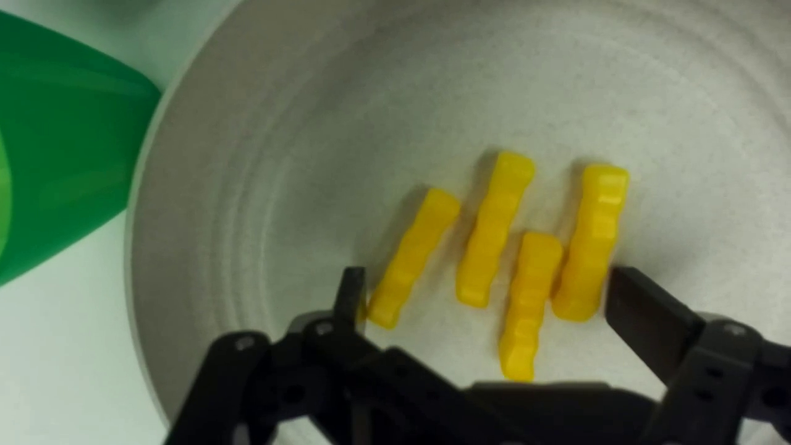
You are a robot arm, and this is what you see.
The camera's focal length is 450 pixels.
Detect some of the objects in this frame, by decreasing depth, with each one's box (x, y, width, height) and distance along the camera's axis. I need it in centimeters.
- gray plate: [129, 0, 662, 418], 15.4 cm
- green cup: [0, 12, 161, 272], 11.0 cm

